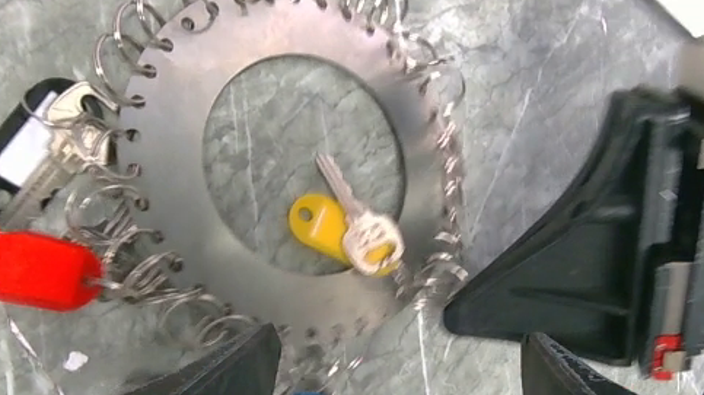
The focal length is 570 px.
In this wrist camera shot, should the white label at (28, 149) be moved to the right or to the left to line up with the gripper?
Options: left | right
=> right
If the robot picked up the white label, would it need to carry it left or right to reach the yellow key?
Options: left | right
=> right
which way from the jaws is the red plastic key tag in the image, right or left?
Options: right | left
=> left
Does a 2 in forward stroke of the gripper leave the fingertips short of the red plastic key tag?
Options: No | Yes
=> No
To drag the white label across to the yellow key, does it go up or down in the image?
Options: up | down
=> down
